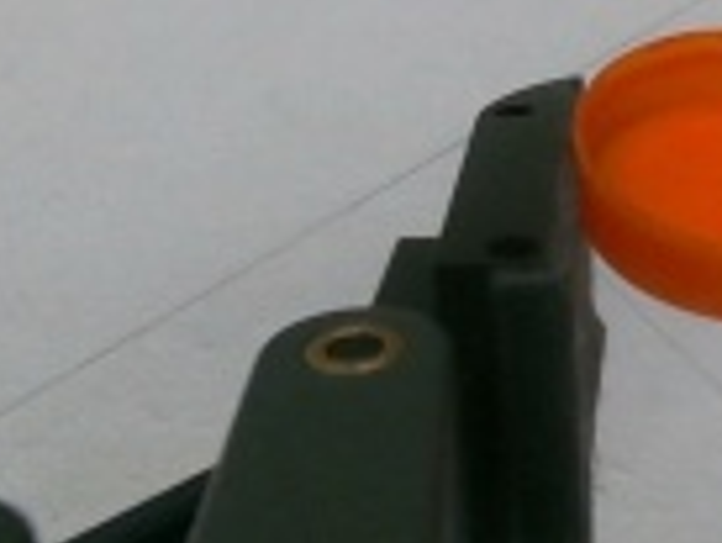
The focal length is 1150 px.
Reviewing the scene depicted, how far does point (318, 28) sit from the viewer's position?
0.220m

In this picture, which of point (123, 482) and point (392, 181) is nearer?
point (123, 482)

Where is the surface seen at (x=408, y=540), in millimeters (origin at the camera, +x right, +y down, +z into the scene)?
(3, 15, 63)

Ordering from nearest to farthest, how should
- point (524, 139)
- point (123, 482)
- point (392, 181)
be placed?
point (524, 139)
point (123, 482)
point (392, 181)

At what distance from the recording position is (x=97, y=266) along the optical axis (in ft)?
0.637

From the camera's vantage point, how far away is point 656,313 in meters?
0.174

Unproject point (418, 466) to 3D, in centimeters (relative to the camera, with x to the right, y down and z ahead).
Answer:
(0.4, 1.2, 6.9)

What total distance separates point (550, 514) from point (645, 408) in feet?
0.268

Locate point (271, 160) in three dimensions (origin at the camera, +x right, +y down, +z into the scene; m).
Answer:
(-0.014, -0.019, 0.203)

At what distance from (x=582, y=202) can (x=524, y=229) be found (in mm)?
12

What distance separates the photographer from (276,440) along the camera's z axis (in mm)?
73

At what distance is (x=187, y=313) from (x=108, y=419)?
0.78 inches

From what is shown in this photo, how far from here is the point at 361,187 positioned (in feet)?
0.644

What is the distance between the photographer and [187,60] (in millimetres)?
219

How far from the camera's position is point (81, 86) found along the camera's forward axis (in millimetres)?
218

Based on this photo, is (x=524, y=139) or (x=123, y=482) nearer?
(x=524, y=139)

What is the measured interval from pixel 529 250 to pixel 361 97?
126 millimetres

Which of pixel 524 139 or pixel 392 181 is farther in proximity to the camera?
pixel 392 181

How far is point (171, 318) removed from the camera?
0.186m

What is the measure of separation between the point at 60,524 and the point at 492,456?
0.316ft

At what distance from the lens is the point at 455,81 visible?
0.208 m

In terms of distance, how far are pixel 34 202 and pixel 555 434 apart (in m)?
0.137

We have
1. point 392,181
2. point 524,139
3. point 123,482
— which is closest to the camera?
point 524,139
